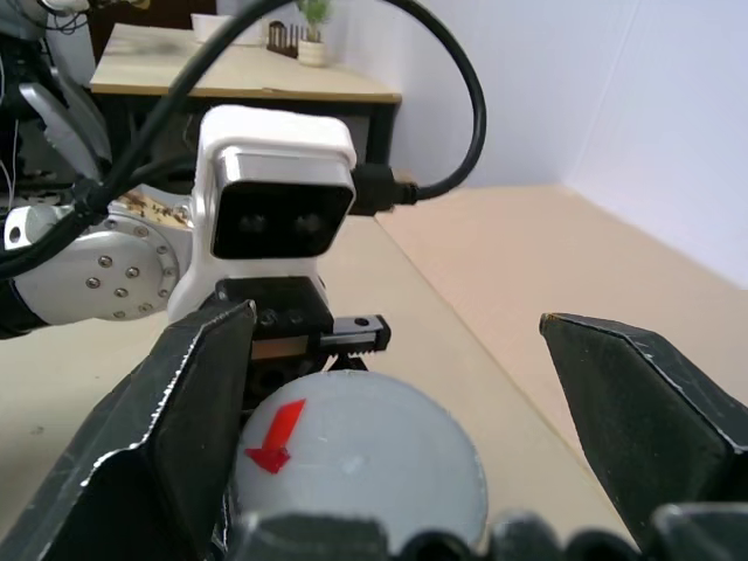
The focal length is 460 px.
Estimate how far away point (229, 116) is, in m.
0.133
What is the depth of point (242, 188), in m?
0.127
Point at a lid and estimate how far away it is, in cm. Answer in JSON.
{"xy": [357, 462], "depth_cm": 8.7}
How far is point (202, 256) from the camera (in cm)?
15.4
